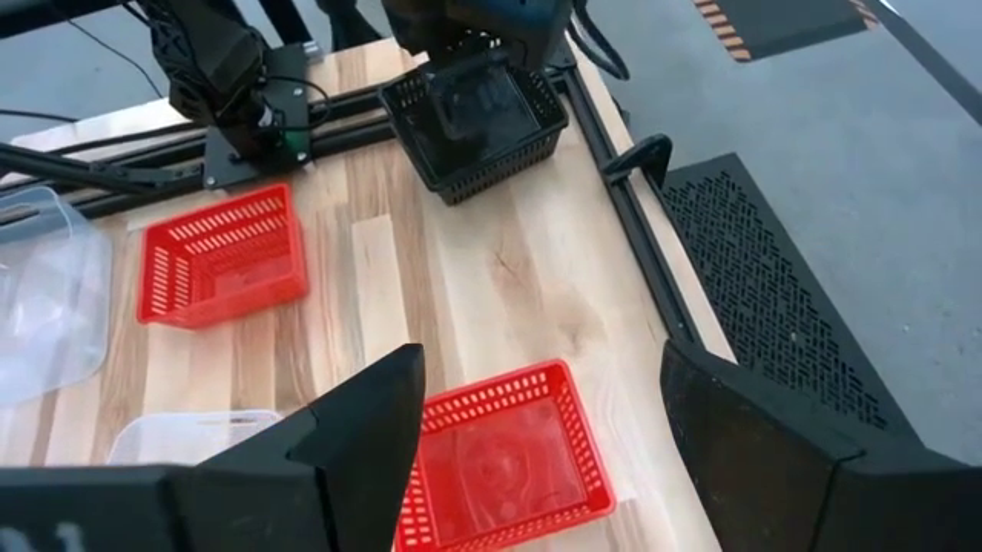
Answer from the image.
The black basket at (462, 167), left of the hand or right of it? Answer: Left
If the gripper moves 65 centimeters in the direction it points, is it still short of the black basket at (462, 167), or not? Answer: No
